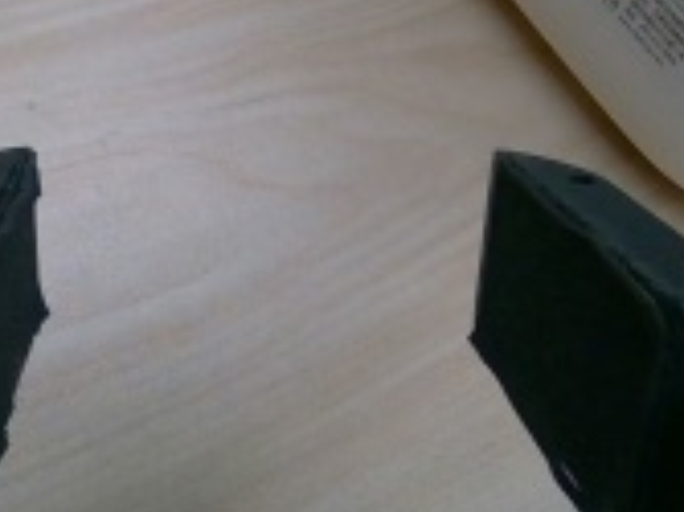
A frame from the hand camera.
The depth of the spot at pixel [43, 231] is 5.9 in.
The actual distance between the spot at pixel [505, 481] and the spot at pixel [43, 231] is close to 3.5 in.
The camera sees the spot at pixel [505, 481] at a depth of 6.1 in.
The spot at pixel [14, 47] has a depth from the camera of 6.5 in.
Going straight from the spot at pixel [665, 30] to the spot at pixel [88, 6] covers 4.3 in.
